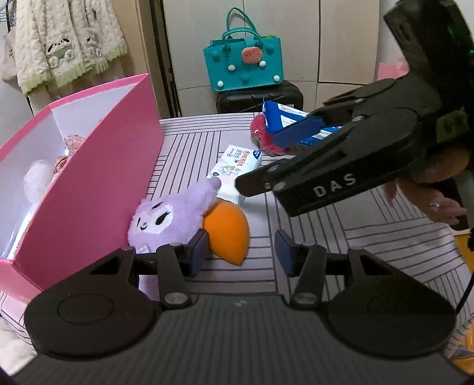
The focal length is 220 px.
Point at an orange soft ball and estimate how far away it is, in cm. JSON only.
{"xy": [226, 224], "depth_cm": 15.5}
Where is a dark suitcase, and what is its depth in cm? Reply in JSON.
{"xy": [247, 99], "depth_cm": 81.9}
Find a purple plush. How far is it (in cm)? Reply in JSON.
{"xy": [173, 218], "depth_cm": 14.7}
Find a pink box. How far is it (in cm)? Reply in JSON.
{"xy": [81, 221], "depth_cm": 11.5}
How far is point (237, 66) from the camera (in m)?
0.77
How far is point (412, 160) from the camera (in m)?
0.08
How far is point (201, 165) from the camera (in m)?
0.28
